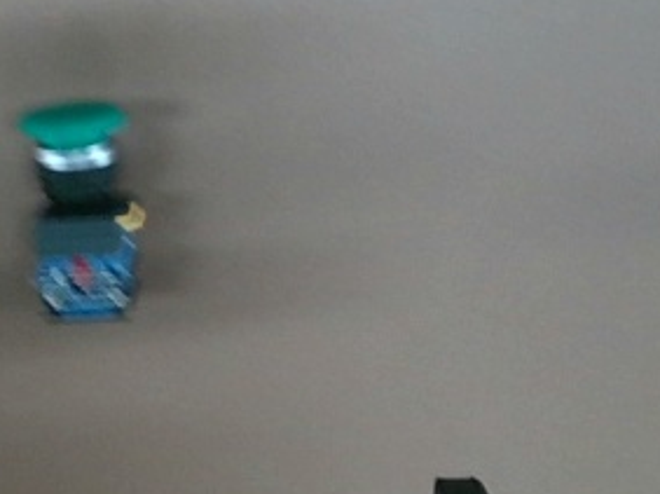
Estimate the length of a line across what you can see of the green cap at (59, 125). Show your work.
Actual size ≈ 3.9 cm
Edge pixels: (19, 125), (125, 125)
Size in the image = 125 − 19 = 106 px
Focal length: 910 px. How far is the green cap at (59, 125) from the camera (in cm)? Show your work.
Distance from the camera = focal length × actual size ÷ size in the image = 910 × 3.9 ÷ 106 = 33.5 cm
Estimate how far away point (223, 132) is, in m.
0.347
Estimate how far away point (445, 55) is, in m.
0.338
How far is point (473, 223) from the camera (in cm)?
35.1
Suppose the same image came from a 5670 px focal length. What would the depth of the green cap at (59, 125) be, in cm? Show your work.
Distance from the camera = focal length × actual size ÷ size in the image = 5670 × 3.9 ÷ 106 = 208.6 cm
